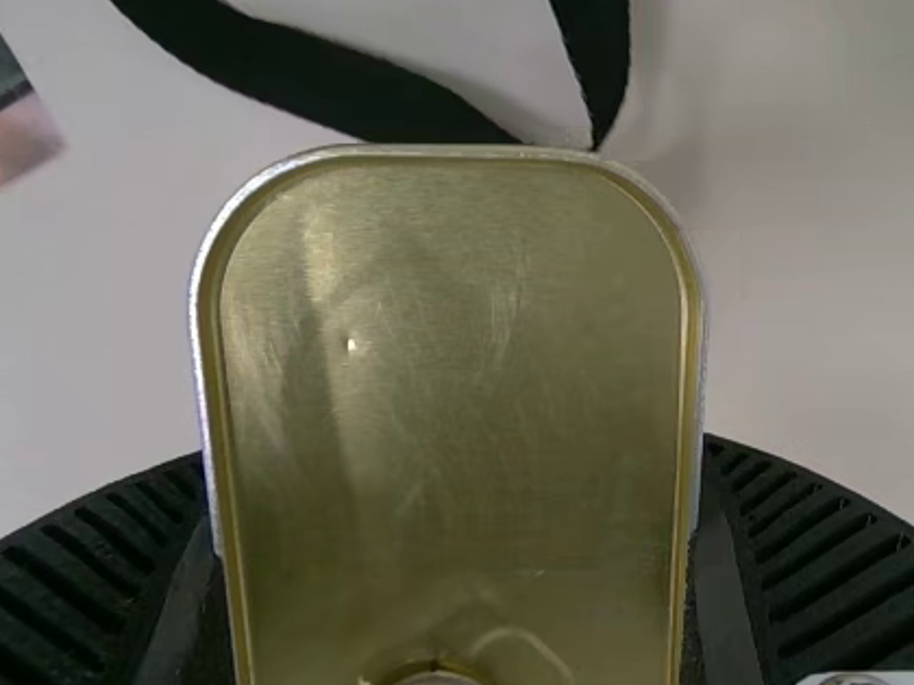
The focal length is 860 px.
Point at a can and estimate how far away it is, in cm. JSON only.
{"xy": [451, 338], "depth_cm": 9.4}
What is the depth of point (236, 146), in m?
0.254
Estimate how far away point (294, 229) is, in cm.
9.1
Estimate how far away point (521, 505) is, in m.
0.098
